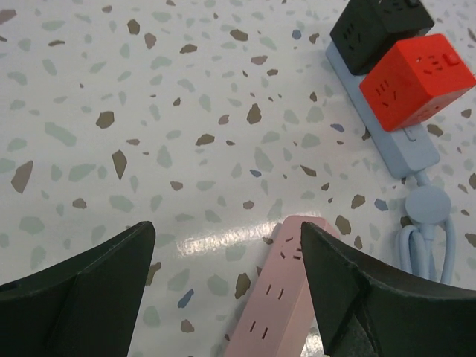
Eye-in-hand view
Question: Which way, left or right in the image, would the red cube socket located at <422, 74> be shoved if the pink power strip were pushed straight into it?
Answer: right

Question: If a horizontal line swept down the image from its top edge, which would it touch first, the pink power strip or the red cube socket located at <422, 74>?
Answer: the red cube socket

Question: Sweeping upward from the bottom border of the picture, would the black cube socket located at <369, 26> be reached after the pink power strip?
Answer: yes

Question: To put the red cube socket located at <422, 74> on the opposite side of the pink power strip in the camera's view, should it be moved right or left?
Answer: left

